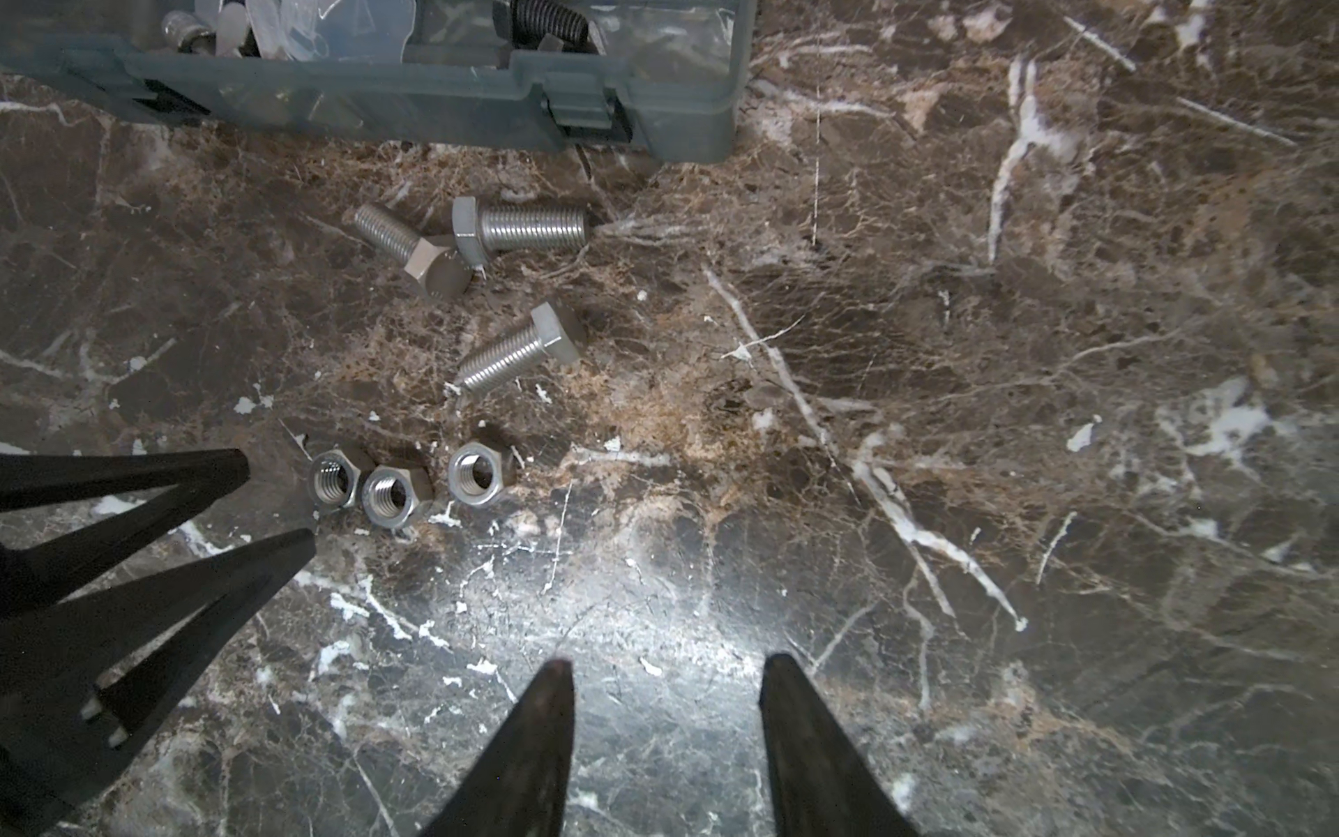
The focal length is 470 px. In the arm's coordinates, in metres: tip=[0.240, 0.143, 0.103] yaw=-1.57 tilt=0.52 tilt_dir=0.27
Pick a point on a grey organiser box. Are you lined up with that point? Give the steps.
Grey organiser box: at (146, 79)
Where the gripper would land: (705, 559)
Gap right in the picture: about -0.214 m
Gap up in the picture: about 0.172 m
Picture right, in the arm's axes = (cos(yaw), sin(yaw)) = (cos(-1.57), sin(-1.57)) = (0.001, -1.000)
Picture up, in the arm's axes = (-sin(yaw), cos(yaw)) = (1.000, 0.001)
Move = gap right * picture right + gap up * picture up = -0.214 * (0.001, -1.000) + 0.172 * (1.000, 0.001) = (0.172, 0.214) m
Goal = tip + move = (0.240, 0.143) + (0.172, 0.214) = (0.412, 0.357) m
Distance to move = sqrt(0.172^2 + 0.214^2) = 0.275 m
Lined up (within 0.02 m)? 0.275 >= 0.02, so no
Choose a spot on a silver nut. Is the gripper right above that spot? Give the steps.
Silver nut: at (337, 472)
Where the gripper would land: (705, 559)
Gap right in the picture: about -0.162 m
Gap up in the picture: about 0.029 m
Picture right, in the arm's axes = (cos(yaw), sin(yaw)) = (cos(-1.57), sin(-1.57)) = (0.001, -1.000)
Picture up, in the arm's axes = (-sin(yaw), cos(yaw)) = (1.000, 0.001)
Move = gap right * picture right + gap up * picture up = -0.162 * (0.001, -1.000) + 0.029 * (1.000, 0.001) = (0.029, 0.162) m
Goal = tip + move = (0.240, 0.143) + (0.029, 0.162) = (0.269, 0.305) m
Distance to move = sqrt(0.029^2 + 0.162^2) = 0.165 m
Lined up (within 0.02 m)? 0.165 >= 0.02, so no
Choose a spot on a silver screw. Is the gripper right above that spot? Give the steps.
Silver screw: at (429, 259)
Where the gripper would land: (705, 559)
Gap right in the picture: about -0.105 m
Gap up in the picture: about 0.108 m
Picture right, in the arm's axes = (cos(yaw), sin(yaw)) = (cos(-1.57), sin(-1.57)) = (0.001, -1.000)
Picture up, in the arm's axes = (-sin(yaw), cos(yaw)) = (1.000, 0.001)
Move = gap right * picture right + gap up * picture up = -0.105 * (0.001, -1.000) + 0.108 * (1.000, 0.001) = (0.108, 0.105) m
Goal = tip + move = (0.240, 0.143) + (0.108, 0.105) = (0.348, 0.248) m
Distance to move = sqrt(0.108^2 + 0.105^2) = 0.151 m
Lined up (within 0.02 m)? 0.151 >= 0.02, so no
